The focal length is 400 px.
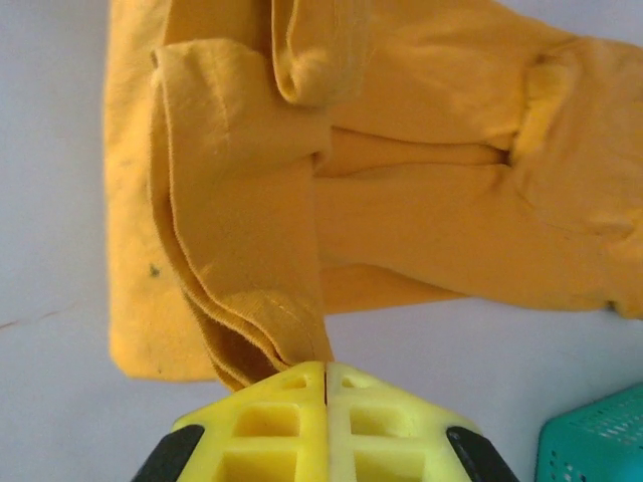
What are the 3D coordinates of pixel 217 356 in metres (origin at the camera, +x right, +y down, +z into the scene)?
(-0.028, 0.032, 0.108)

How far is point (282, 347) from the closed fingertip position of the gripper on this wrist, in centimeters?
1.4

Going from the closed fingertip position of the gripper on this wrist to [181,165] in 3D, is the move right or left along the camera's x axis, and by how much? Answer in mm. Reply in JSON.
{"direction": "left", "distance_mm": 33}

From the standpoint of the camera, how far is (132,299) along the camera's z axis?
143 millimetres

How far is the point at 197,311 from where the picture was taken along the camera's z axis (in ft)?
0.35

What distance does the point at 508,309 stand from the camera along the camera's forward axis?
0.32 meters

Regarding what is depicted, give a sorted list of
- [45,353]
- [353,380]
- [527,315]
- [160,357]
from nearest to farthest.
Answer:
[353,380]
[160,357]
[45,353]
[527,315]

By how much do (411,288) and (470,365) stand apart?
99mm

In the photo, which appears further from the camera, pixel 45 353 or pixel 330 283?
pixel 330 283

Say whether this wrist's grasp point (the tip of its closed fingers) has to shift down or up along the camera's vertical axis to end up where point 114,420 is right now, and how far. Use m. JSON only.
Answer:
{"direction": "down", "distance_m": 0.056}

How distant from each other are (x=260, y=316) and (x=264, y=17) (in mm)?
76

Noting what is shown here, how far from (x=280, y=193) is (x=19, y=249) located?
0.428 ft

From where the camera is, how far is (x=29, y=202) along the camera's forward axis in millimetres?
167

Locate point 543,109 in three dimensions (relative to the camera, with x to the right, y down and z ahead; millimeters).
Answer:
(154, -90, 270)

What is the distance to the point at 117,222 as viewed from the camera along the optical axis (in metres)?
0.14

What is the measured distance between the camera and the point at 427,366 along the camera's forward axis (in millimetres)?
286

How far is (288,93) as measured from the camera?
0.10 m

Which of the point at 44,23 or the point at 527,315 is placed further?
the point at 527,315

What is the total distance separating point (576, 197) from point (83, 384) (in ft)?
1.16

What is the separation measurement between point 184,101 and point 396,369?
0.774 feet

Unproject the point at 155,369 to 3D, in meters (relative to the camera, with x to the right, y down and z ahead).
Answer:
(-0.062, 0.048, 0.149)

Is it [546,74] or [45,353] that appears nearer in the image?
[45,353]

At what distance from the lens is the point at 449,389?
30.1 cm

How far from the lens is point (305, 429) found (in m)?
0.06

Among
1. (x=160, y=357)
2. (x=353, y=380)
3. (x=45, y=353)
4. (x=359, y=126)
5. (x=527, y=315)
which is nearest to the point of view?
(x=353, y=380)

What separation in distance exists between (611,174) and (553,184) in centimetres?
7.8

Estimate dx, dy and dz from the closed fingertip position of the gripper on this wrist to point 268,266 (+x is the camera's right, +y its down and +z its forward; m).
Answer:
(-0.016, -0.027, 0.017)
